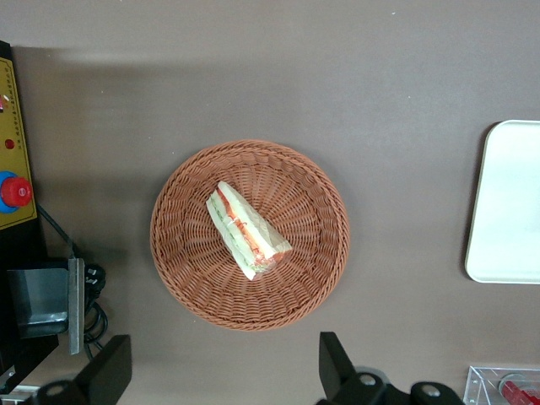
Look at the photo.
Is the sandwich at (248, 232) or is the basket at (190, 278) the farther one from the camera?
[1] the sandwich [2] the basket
[2]
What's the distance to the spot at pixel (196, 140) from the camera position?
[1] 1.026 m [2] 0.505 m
[2]
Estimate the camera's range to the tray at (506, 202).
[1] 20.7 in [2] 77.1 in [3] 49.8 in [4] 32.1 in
[1]
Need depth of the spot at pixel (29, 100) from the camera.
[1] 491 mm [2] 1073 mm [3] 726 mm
[1]
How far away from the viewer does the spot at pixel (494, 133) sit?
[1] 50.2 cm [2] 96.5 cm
[1]
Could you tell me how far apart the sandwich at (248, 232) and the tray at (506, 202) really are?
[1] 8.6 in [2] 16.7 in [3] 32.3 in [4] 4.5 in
[2]
